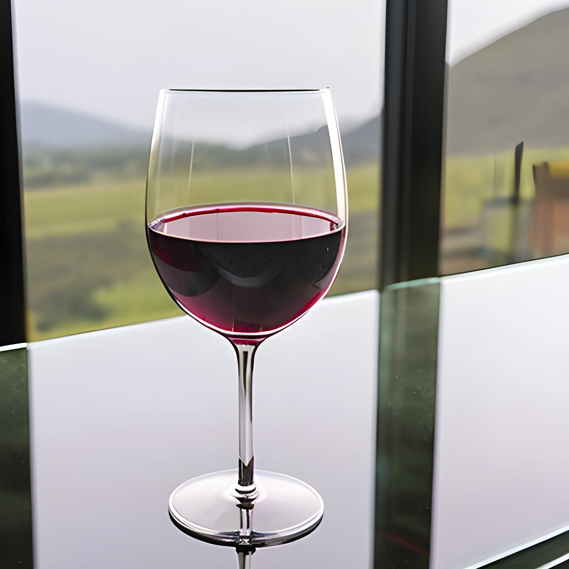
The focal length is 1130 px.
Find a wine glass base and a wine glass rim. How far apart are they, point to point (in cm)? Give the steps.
Wine glass base: pixel (234, 513), depth ~ 54.2 cm
Wine glass rim: pixel (248, 90), depth ~ 52.0 cm
Difference across the image ~ 19.9 cm
Depth difference = 54.2 - 52.0 = 2.2 cm
Straight-line distance = sqrt(difference across the image**2 + depth difference**2) = sqrt(19.9**2 + 2.2**2) = 20.0 cm
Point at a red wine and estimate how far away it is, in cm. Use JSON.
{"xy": [247, 263], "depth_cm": 51.1}
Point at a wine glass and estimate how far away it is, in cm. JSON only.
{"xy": [245, 266], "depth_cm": 51.1}
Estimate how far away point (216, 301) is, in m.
0.522
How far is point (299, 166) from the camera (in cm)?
52.6
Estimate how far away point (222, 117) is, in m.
0.521
